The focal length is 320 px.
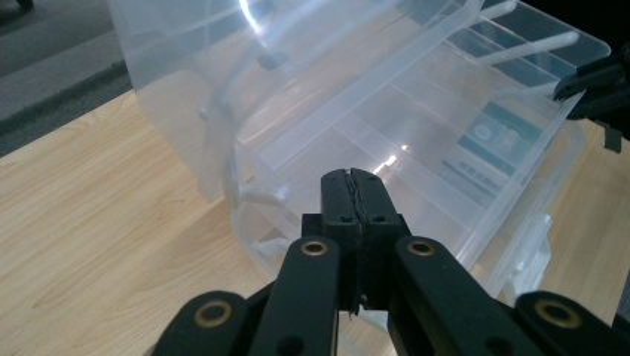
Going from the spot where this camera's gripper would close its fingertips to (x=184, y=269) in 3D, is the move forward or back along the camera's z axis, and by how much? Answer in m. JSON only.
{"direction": "forward", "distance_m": 0.204}

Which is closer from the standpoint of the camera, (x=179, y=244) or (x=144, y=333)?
(x=144, y=333)

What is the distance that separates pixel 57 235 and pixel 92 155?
98 mm

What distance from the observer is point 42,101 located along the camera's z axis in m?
1.115

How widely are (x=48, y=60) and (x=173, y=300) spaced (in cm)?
138.5

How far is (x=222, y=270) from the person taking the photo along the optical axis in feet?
1.045

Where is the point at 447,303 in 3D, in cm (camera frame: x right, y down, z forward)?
(2.3, 2.2, 5.6)

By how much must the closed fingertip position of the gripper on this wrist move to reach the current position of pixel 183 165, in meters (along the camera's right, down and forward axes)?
(-0.164, -0.023, 0.264)

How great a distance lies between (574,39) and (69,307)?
49.5 cm

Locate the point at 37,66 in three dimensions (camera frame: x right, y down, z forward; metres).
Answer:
(-1.035, -0.420, 1.194)

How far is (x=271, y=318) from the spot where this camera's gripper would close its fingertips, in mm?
64

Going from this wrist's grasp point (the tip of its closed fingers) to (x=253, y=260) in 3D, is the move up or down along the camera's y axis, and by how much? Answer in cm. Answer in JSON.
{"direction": "down", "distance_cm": 7.4}

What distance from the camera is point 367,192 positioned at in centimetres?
9.7

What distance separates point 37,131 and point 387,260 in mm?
1366

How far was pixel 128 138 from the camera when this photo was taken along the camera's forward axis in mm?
390

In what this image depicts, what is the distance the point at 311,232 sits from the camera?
9.1 centimetres

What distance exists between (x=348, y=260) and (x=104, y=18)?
1721 mm

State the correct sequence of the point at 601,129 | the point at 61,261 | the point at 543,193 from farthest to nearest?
the point at 601,129, the point at 61,261, the point at 543,193

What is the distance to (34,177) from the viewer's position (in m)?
0.354

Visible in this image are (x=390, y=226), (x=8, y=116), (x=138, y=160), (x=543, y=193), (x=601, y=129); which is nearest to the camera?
(x=390, y=226)

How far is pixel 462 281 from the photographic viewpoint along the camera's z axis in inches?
2.42

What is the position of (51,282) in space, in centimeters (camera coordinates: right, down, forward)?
(-25.0, 9.9, 30.3)

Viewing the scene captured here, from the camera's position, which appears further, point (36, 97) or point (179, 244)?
point (36, 97)

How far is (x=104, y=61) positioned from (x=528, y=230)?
1471mm

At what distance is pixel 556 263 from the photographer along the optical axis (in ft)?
1.138

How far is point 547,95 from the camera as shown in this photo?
0.299m

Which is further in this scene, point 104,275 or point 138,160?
point 138,160
